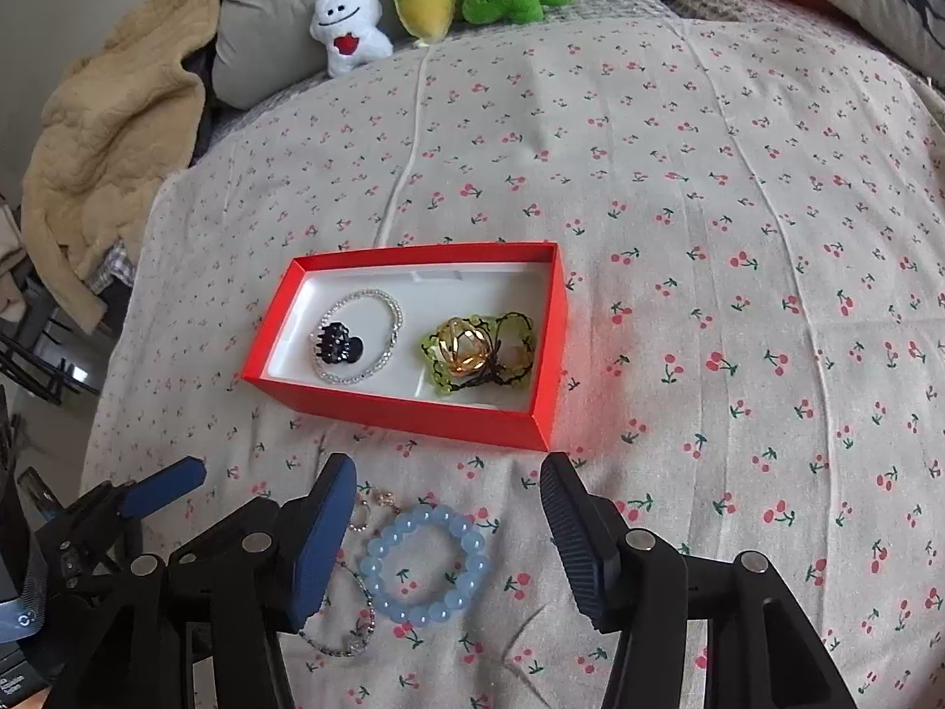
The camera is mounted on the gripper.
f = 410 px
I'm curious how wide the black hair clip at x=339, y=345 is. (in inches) approx. 1.1 in
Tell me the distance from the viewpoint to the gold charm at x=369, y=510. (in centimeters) approx. 22.2 cm
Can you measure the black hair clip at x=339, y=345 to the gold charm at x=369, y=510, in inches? approx. 3.8 in
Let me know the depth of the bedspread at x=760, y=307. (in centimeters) approx. 18.6 cm
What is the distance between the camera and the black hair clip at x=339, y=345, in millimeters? approx. 225 mm
